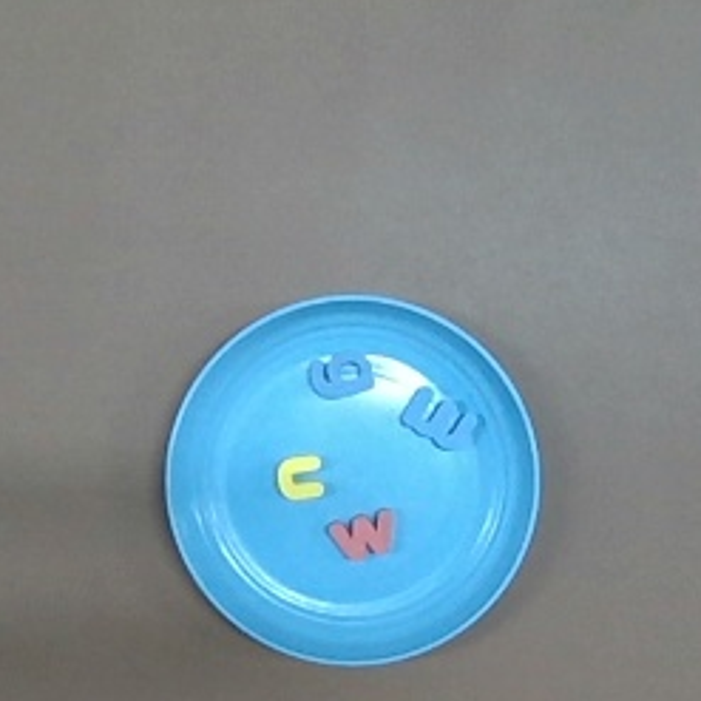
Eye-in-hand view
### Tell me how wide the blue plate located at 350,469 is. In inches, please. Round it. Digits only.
8

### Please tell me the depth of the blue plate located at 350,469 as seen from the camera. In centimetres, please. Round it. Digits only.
60

